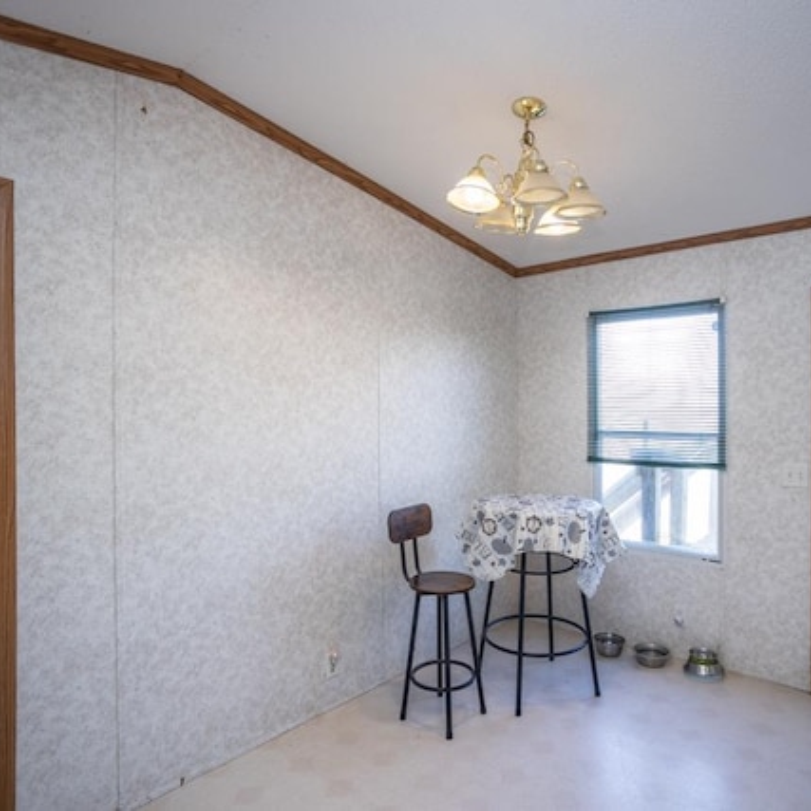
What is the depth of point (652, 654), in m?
3.414
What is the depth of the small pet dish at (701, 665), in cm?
323.4
